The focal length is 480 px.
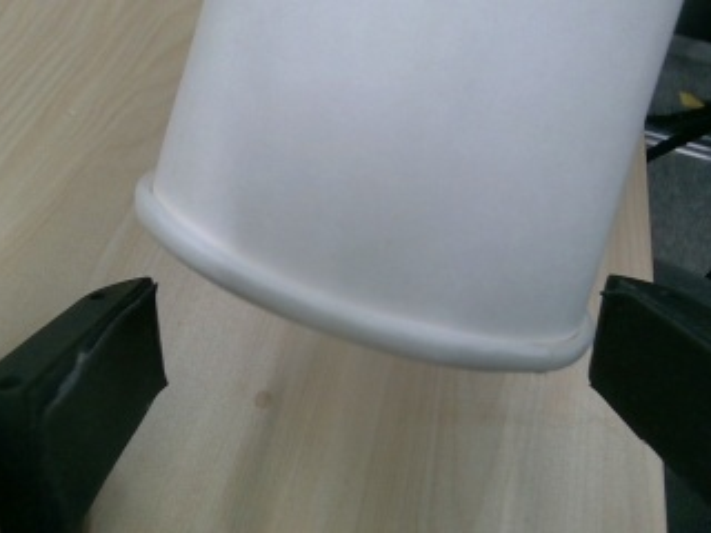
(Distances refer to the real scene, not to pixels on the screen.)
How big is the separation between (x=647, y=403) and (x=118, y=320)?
82 millimetres

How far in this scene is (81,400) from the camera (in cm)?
6.3

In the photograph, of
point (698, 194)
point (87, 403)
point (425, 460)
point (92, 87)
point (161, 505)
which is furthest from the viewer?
point (698, 194)

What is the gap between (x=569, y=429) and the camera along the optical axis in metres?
0.190

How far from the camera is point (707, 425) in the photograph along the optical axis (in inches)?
2.58

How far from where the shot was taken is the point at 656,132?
1.205 metres

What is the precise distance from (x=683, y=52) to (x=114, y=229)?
1.614 meters

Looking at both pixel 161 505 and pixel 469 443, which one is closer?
pixel 161 505

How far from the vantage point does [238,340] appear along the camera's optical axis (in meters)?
0.184

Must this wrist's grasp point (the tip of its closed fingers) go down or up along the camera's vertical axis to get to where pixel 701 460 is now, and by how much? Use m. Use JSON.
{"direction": "down", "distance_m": 0.019}

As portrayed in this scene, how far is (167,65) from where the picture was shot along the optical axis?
24.2cm

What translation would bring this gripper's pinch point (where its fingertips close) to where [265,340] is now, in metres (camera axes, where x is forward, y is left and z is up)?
(0.072, 0.038, -0.021)

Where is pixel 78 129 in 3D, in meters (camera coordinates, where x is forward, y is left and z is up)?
(0.215, 0.128, 0.063)

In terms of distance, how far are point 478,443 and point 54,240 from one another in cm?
18.5

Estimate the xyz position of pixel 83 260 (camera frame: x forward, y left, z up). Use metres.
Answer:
(0.188, 0.110, 0.002)

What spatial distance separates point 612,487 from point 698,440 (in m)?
0.138

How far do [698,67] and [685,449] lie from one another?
1.622 meters

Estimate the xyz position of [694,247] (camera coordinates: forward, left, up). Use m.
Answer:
(1.031, -0.700, 0.039)

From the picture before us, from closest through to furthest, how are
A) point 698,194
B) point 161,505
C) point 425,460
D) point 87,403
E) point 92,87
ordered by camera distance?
1. point 87,403
2. point 161,505
3. point 425,460
4. point 92,87
5. point 698,194

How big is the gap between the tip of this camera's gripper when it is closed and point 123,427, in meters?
0.059

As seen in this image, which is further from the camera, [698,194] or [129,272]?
[698,194]

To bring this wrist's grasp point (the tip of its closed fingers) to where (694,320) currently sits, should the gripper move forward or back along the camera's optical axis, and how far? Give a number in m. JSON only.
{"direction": "back", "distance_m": 0.046}

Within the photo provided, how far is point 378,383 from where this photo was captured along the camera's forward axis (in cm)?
18.6

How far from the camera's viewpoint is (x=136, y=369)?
0.253ft

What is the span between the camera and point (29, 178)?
0.200 m

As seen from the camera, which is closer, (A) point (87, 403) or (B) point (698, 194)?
(A) point (87, 403)

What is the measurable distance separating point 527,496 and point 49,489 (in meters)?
0.165
